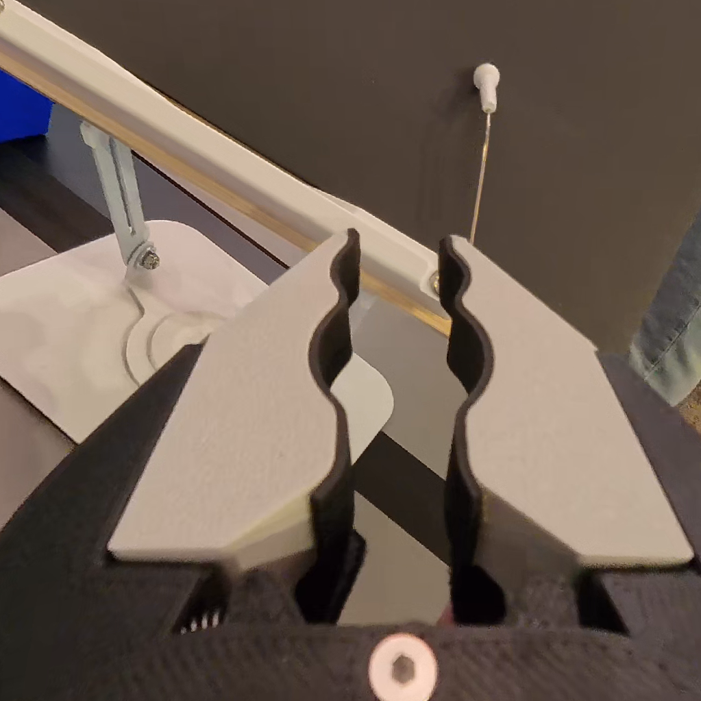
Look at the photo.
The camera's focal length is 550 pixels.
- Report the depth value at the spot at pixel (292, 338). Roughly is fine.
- 10 cm
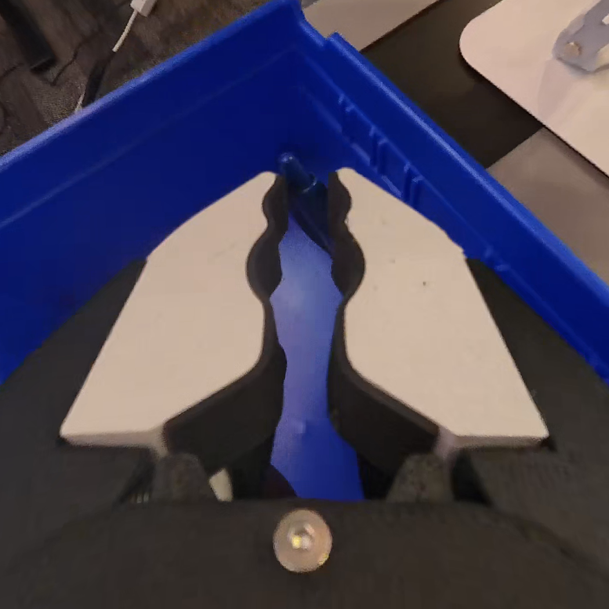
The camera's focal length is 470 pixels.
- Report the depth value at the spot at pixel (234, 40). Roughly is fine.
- 19 cm
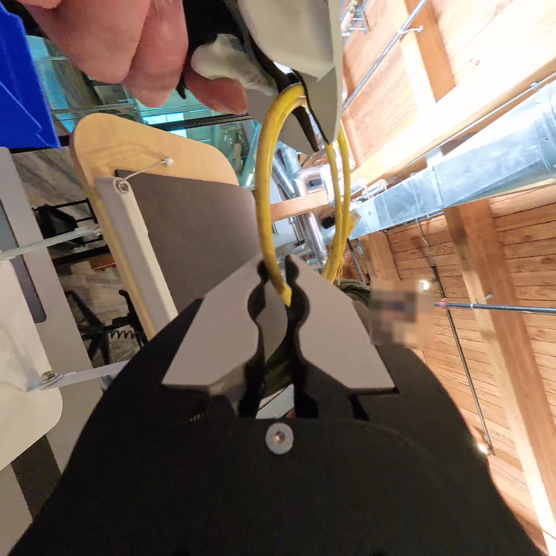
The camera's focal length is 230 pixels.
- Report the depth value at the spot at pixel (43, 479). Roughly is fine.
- 24 cm
